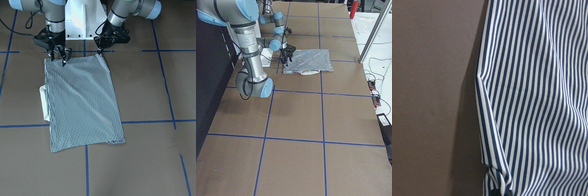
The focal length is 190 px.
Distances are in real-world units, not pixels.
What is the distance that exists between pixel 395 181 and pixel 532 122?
140 millimetres

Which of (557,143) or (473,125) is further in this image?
(557,143)

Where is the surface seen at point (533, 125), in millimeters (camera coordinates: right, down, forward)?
(48, 29, 206)

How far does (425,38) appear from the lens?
170 millimetres

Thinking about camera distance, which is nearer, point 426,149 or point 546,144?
point 426,149

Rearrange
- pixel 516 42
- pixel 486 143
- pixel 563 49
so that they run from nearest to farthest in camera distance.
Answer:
pixel 486 143
pixel 516 42
pixel 563 49

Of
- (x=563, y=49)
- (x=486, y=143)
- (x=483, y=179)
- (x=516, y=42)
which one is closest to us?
(x=486, y=143)

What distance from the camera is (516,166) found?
188 mm

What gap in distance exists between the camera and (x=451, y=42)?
17.9cm

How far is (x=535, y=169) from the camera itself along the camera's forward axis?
0.191m

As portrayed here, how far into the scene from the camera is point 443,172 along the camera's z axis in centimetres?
17.0

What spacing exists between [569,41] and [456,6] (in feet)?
0.465

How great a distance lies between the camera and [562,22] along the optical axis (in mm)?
232

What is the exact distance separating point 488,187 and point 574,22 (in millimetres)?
212

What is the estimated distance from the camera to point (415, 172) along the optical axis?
0.161 metres

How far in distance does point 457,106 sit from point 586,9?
0.686ft

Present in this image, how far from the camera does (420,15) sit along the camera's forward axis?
0.556ft

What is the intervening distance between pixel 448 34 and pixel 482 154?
0.371 ft

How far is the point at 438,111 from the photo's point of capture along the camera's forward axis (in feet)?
0.561

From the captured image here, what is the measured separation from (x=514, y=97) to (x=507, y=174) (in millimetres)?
82

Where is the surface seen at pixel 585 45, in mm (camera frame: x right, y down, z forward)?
(121, -66, 241)

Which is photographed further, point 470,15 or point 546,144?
point 546,144

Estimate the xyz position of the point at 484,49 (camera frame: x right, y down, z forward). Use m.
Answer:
(-0.005, -0.048, 0.188)
